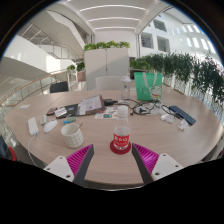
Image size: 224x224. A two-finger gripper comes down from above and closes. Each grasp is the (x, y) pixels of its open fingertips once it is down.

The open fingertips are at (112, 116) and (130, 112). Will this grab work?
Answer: Yes

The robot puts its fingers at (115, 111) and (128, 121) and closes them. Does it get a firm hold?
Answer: Yes

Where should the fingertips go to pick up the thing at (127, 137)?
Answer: [[115, 114], [130, 115]]

